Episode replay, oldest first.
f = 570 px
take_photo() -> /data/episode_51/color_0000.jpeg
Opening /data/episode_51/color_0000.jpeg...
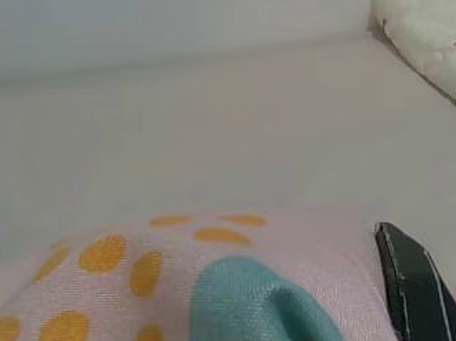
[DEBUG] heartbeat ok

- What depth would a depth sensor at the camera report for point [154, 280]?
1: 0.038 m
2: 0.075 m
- 2: 0.075 m
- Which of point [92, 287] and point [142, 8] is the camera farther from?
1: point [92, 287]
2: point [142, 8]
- 2: point [142, 8]
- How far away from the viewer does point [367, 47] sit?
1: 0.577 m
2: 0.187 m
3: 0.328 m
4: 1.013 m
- 4: 1.013 m
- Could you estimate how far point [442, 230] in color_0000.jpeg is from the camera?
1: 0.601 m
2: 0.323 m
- 1: 0.601 m
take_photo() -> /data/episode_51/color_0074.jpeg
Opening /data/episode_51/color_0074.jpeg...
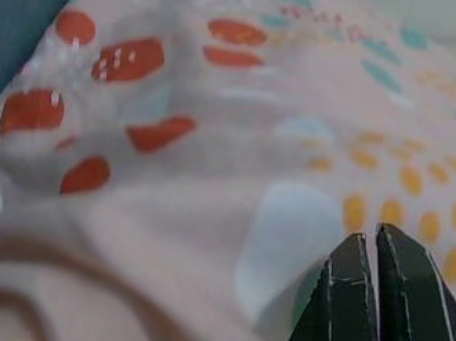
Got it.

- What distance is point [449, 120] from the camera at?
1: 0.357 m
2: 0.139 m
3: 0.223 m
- 3: 0.223 m
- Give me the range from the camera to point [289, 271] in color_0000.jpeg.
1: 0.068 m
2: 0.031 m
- 1: 0.068 m
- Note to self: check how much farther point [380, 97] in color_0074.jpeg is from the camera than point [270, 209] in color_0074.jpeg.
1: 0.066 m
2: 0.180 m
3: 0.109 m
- 3: 0.109 m
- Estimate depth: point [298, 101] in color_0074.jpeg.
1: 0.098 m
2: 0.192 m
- 2: 0.192 m
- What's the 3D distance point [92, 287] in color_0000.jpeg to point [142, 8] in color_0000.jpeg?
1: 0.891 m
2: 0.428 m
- 1: 0.891 m
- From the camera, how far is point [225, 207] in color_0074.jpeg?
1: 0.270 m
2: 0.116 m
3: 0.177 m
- 2: 0.116 m
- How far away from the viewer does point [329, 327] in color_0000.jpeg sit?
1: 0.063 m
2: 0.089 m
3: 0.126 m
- 1: 0.063 m
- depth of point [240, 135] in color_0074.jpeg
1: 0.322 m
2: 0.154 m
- 2: 0.154 m
